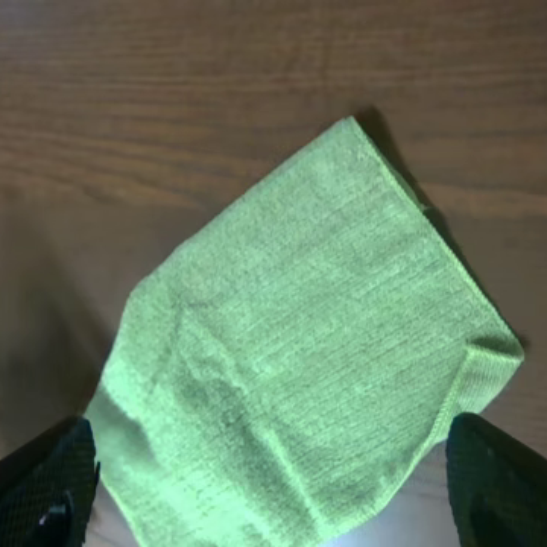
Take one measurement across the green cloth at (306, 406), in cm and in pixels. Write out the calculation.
Real size ~ 21.1 cm
Edge pixels: (180, 246), (384, 505)
Size in the image = sqrt((384 - 180)**2 + (505 - 246)**2) = 330 px
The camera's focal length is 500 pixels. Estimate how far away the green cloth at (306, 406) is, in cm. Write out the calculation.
Distance from the camera = focal length * real size / size in the image = 500 * 21.1 / 330 = 32.0 cm
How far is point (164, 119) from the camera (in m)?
0.35
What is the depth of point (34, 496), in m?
0.07
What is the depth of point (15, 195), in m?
0.39
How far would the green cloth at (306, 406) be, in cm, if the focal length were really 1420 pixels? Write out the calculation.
Distance from the camera = focal length * real size / size in the image = 1420 * 21.1 / 330 = 90.8 cm
